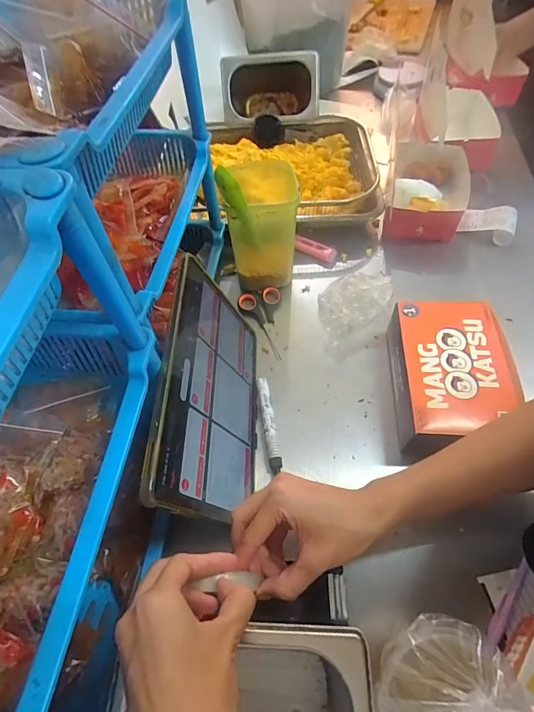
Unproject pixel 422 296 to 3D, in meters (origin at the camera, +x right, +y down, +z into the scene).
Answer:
(0.622, -0.237, 1.506)

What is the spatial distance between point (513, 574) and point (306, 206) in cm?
51.4

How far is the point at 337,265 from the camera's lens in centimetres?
58.7

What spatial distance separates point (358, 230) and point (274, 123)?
0.29 metres

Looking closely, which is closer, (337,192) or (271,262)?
(271,262)

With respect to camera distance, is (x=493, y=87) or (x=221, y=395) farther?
(x=493, y=87)

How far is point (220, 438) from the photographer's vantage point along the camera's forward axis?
37.7cm

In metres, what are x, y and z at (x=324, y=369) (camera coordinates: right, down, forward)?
(0.077, 0.018, 0.497)

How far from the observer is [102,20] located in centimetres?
34.3

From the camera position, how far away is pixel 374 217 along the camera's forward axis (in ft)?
2.06

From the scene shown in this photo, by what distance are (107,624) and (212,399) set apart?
236mm

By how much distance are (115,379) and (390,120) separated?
0.76 metres

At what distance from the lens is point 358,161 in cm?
68.9

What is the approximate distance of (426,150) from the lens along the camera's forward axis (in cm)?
63.7

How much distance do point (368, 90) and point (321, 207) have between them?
505mm

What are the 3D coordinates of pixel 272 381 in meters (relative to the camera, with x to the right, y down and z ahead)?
(0.007, 0.034, 0.491)

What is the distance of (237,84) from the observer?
32.28 inches

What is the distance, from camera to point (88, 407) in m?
0.33

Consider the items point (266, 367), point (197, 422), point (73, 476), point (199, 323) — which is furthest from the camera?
point (266, 367)

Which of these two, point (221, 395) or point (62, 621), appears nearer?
point (62, 621)

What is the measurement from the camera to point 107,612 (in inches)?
14.27

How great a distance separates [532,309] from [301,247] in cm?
149.3

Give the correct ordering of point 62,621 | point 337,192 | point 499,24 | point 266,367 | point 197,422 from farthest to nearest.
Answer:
point 499,24 → point 337,192 → point 266,367 → point 197,422 → point 62,621
